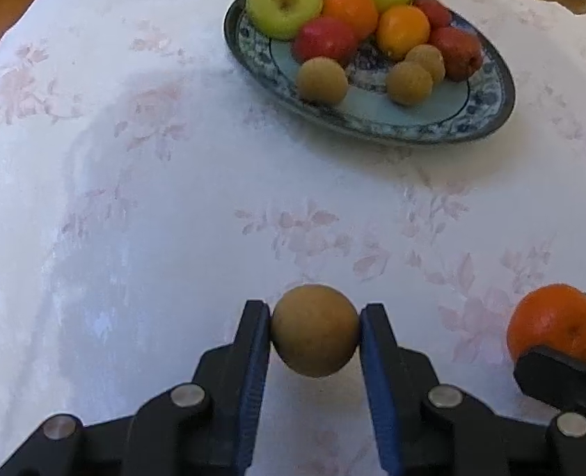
How far is the brown fruit seen at (314, 342) from where the picture was taken? Measure in cm.
around 11.0cm
From this vantage point, how far off is point (334, 427)? Measure in cm.
around 13.3cm
Okay, point (309, 425) versus point (398, 315): which one's closer to the camera?
point (309, 425)
So how far is the brown fruit seen at (314, 342) from point (184, 249)? Measure in cm.
around 7.2cm
Which is farther away in this picture, point (321, 428) or point (184, 249)?
point (184, 249)
Give me the depth of point (464, 229). Measure in cm.
around 18.3cm
How far into the scene is point (4, 225), counting from the camera? Measure in cm.
around 15.3cm
